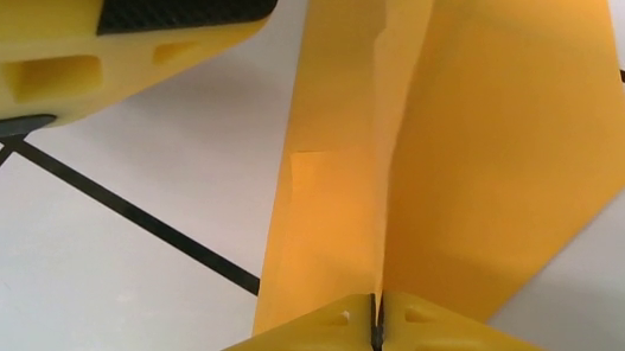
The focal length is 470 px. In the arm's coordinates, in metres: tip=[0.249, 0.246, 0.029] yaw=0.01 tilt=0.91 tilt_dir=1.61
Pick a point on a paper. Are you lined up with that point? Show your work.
Paper: pixel (459, 136)
Where the gripper would land if lowered vertically: (383, 329)
Offset right in the image ≈ 0.022 m
Offset up in the image ≈ 0.050 m
Image right, in the arm's axes = (cos(yaw), sin(yaw)) = (cos(0.01), sin(0.01)) = (1.000, 0.010)
Image up, in the arm's axes = (-sin(yaw), cos(yaw)) = (-0.010, 1.000)
Move = offset right × image right + offset up × image up = 0.022 × (1.000, 0.010) + 0.050 × (-0.010, 1.000) = (0.021, 0.050) m
New position = tip + move = (0.249, 0.246) + (0.021, 0.050) = (0.270, 0.296) m
Distance to move = √(0.021² + 0.050²) = 0.054 m
Lined up (within 0.02 m)? 0.054 ≥ 0.02, so no
